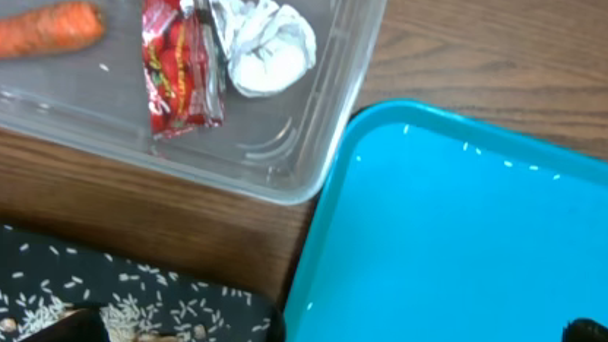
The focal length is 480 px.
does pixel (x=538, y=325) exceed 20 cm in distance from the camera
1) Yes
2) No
1)
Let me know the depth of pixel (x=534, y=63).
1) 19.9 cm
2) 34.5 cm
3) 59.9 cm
2)
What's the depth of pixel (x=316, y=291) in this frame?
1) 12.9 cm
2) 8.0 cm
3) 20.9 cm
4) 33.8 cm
4)
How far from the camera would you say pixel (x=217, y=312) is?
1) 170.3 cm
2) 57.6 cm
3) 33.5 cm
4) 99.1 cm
3)
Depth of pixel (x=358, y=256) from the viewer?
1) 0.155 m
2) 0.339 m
2)
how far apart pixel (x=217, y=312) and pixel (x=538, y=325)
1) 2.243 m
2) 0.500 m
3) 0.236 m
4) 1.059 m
3)
